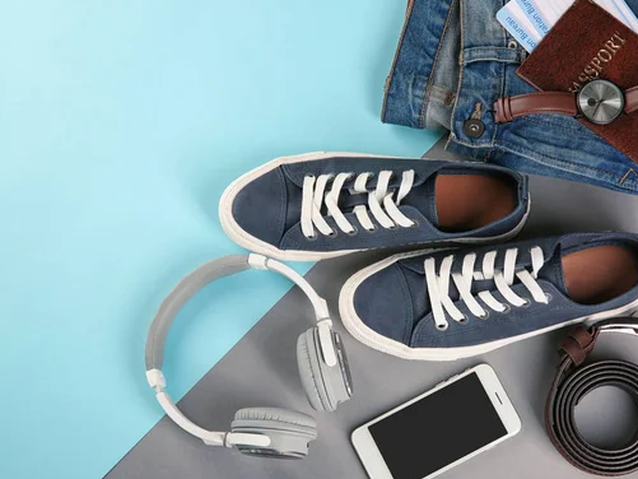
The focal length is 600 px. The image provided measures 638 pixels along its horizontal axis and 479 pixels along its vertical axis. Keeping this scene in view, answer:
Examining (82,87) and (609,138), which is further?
(82,87)

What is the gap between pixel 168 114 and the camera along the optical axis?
35.3 inches

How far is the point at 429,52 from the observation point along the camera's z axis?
798mm

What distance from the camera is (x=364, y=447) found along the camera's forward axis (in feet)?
2.66

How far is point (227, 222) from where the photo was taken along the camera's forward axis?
2.69ft

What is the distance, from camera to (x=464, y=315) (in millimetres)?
794

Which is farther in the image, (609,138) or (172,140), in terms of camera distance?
(172,140)

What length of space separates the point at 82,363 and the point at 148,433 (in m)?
0.14

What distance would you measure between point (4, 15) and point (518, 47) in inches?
29.8

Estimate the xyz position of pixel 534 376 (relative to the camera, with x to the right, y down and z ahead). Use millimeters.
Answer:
(299, 190, 823)

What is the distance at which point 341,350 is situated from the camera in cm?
72

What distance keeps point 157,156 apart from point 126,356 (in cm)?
29

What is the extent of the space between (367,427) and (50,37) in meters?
0.74

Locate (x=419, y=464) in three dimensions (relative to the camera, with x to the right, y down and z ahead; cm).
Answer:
(14, 30, 80)

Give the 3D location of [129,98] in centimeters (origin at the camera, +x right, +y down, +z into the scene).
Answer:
(-28, -21, 90)

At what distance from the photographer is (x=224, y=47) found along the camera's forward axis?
902 millimetres

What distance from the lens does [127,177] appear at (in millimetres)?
886

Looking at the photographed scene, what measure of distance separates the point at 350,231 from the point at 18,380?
20.3 inches

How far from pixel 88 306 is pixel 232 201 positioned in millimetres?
262

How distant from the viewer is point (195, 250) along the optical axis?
87cm
